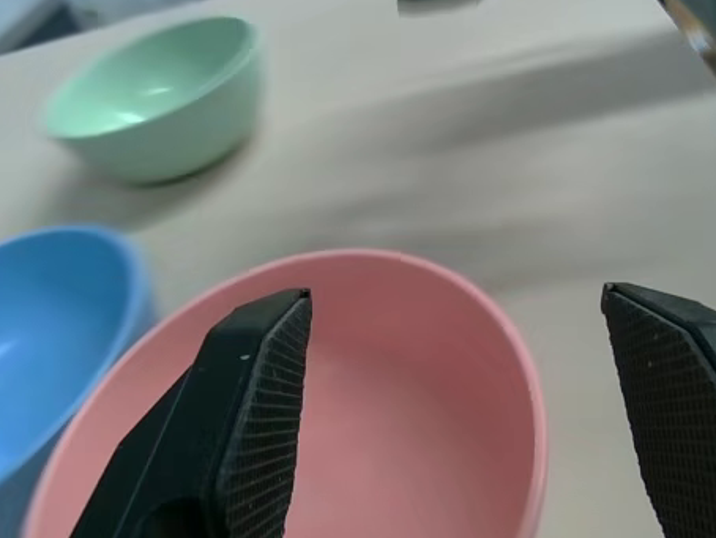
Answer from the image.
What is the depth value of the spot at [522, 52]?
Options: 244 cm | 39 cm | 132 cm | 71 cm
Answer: 39 cm
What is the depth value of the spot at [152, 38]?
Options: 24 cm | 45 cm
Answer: 45 cm
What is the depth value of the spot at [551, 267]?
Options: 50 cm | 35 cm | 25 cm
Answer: 25 cm
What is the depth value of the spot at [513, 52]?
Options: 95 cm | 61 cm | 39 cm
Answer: 39 cm
